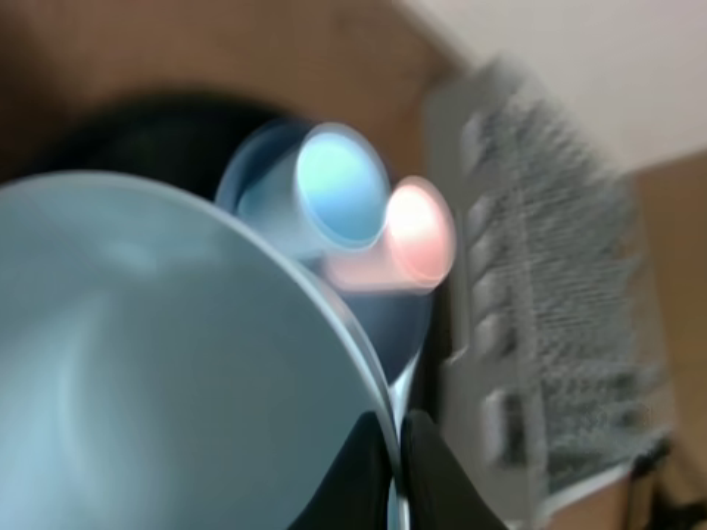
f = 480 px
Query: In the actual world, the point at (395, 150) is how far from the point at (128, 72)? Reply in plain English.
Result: Around 0.268 meters.
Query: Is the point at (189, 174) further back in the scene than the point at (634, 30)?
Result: no
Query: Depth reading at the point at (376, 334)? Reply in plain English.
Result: About 0.385 meters.
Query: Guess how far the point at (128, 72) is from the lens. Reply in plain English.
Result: Its depth is about 0.315 meters.
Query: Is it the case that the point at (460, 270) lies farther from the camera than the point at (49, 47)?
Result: yes
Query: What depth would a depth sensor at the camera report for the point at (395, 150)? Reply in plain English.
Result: 0.507 meters or so.
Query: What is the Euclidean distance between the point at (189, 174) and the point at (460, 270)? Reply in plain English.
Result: It's about 0.268 meters.
